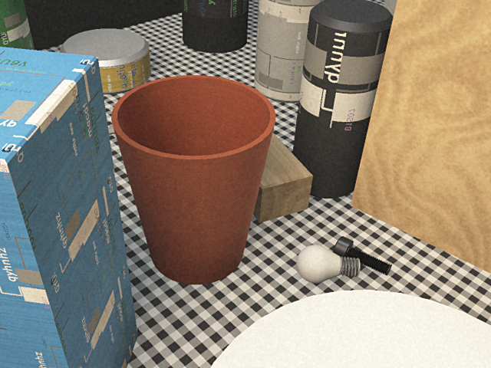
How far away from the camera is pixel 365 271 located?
327 millimetres

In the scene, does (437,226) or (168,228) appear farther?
(437,226)

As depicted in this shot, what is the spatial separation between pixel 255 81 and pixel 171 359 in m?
0.308

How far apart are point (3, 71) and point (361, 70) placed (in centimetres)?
21.3

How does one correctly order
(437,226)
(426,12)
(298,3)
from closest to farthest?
(426,12) → (437,226) → (298,3)

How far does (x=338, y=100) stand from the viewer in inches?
12.86

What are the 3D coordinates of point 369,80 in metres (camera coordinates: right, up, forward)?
(0.078, 0.065, 0.321)

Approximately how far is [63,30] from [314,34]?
0.705 meters

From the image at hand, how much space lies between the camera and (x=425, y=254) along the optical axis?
341 mm

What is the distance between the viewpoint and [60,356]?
0.598 feet

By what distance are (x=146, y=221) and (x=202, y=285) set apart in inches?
2.19

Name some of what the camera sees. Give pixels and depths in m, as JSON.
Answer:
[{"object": "can", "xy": [114, 57], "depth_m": 0.476}, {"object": "bulb", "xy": [324, 264], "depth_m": 0.303}]

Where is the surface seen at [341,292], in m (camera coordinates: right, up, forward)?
(0.055, -0.062, 0.294)

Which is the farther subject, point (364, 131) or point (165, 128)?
point (364, 131)

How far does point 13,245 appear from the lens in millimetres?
148

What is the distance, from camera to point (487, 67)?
271 mm

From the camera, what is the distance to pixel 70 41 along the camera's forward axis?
1.640 feet

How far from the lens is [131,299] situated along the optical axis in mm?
259
